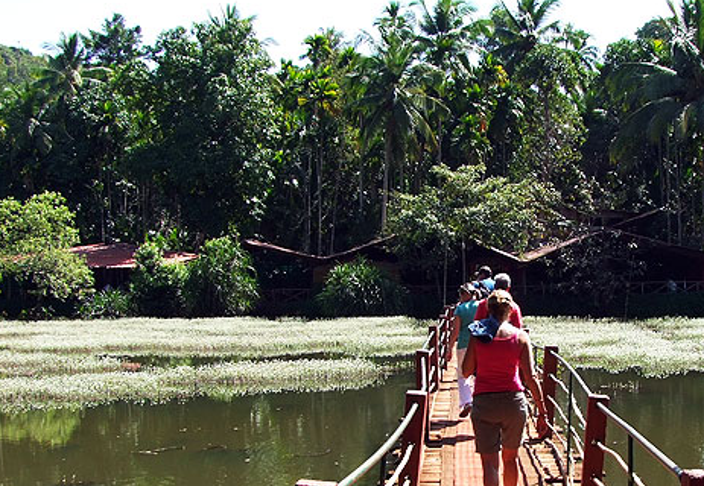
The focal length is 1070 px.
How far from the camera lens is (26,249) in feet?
139

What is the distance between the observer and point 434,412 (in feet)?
41.9

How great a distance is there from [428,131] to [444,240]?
600 centimetres

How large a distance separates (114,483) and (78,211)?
46.0m

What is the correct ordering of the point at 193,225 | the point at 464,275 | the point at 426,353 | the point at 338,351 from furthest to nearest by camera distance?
1. the point at 193,225
2. the point at 464,275
3. the point at 338,351
4. the point at 426,353

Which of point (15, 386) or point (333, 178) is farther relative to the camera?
point (333, 178)

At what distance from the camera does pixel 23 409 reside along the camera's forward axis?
62.6 ft

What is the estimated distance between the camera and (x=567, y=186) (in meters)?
46.9

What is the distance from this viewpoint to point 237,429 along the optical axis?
16.7 meters

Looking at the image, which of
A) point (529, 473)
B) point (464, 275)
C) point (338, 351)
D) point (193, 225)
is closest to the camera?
point (529, 473)

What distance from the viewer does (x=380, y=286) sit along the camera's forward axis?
135 ft

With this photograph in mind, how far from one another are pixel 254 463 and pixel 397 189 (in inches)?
1493

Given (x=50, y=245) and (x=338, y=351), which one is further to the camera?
(x=50, y=245)

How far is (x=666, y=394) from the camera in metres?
19.6

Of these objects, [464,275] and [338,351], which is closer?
[338,351]

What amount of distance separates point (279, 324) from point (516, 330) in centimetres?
3097

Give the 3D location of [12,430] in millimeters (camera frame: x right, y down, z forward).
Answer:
(-5206, 2931, 17210)

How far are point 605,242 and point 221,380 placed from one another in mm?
22392

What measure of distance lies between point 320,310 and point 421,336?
10.7 metres

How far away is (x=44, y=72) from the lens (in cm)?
5692

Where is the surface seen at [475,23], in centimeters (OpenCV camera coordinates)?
(565, -1000, 4903)

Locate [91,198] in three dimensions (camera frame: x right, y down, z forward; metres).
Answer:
(-13.30, -2.25, 57.83)

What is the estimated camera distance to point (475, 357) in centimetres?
677
